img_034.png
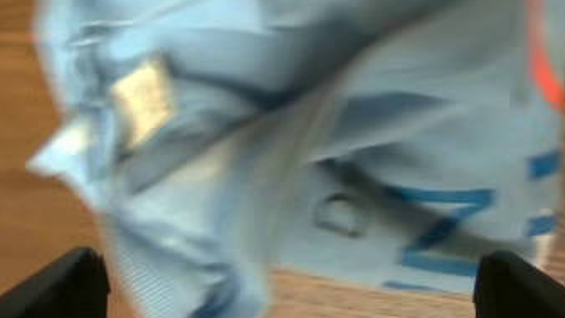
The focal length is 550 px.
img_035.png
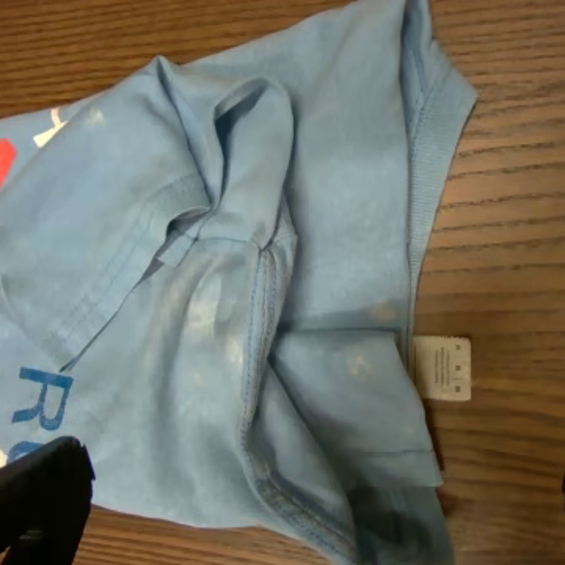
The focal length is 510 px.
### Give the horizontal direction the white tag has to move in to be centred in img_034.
Right

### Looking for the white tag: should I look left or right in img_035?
Right

